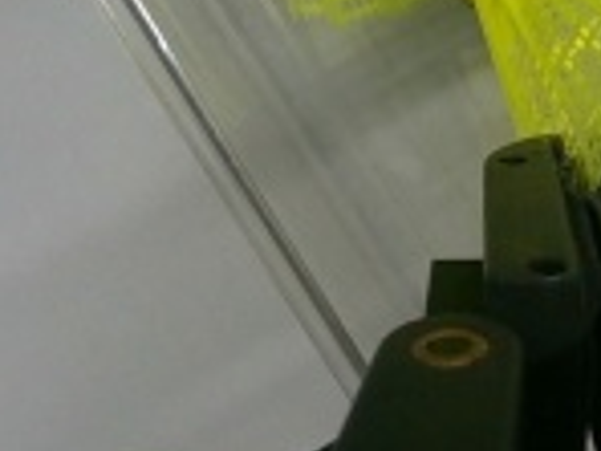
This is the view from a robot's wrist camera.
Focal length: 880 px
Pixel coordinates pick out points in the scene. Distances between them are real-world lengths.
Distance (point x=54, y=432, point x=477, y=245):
81mm
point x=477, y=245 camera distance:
157mm
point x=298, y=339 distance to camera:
162mm
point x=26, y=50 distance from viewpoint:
167mm
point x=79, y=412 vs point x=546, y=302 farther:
Point x=79, y=412
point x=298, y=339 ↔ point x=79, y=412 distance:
40mm
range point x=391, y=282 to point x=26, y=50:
73mm
